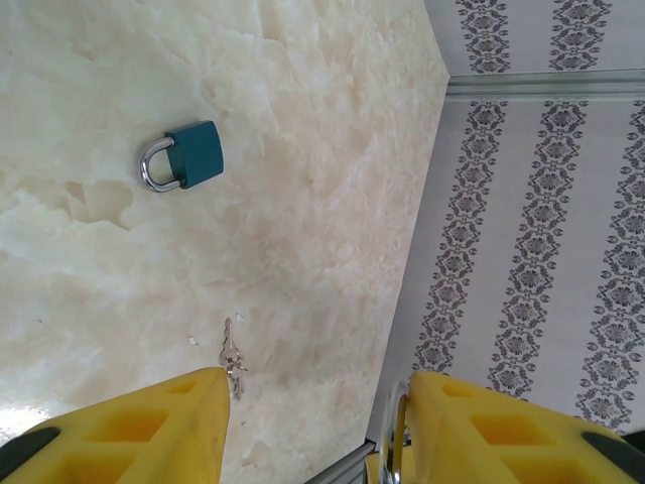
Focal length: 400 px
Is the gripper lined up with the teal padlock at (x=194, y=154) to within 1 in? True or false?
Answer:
False.
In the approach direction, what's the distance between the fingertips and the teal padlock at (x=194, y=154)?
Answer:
185 mm.
